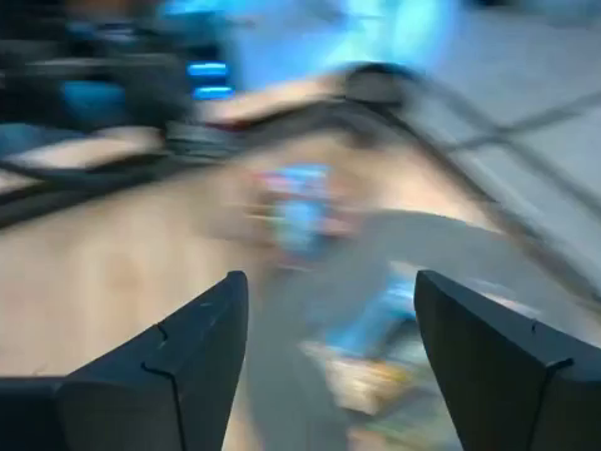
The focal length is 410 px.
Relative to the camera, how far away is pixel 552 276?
0.469 meters

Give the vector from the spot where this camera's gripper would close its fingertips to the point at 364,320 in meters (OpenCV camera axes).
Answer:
(0.060, 0.086, 0.342)

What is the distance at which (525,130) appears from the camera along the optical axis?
214.8cm

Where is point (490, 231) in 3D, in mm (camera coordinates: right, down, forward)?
(246, 7, 525)

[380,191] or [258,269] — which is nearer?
[258,269]

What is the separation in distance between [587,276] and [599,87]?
2.552m

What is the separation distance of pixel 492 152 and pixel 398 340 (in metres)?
1.921

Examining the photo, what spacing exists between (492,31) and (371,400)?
131.34 inches

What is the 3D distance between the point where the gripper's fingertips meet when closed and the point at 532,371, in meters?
0.053

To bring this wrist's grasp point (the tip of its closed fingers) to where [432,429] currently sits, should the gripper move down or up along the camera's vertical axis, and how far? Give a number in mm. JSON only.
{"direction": "down", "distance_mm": 166}

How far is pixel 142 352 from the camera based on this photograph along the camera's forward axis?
64mm

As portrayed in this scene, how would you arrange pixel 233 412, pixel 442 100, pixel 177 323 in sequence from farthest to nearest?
pixel 442 100
pixel 233 412
pixel 177 323

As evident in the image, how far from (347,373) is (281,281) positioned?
14.9cm

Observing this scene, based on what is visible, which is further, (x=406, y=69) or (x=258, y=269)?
(x=406, y=69)

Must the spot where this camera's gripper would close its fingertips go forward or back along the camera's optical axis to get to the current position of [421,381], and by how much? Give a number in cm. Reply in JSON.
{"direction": "forward", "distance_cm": 26.7}

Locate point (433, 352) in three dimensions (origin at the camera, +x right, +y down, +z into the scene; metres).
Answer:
(0.032, 0.030, 0.096)

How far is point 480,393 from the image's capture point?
0.076m

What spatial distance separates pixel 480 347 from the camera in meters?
0.076

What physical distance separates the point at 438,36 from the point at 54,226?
3082mm

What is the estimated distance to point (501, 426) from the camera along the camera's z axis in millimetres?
70

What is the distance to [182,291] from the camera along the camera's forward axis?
1.647 ft

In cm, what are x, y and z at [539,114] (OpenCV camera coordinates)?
(132.5, -61.6, 223.2)

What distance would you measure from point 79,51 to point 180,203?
0.345 m

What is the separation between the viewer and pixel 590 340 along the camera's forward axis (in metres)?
0.413

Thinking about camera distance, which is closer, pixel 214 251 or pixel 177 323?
pixel 177 323

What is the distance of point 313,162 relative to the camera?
2.140 feet

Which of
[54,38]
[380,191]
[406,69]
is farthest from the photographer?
[406,69]
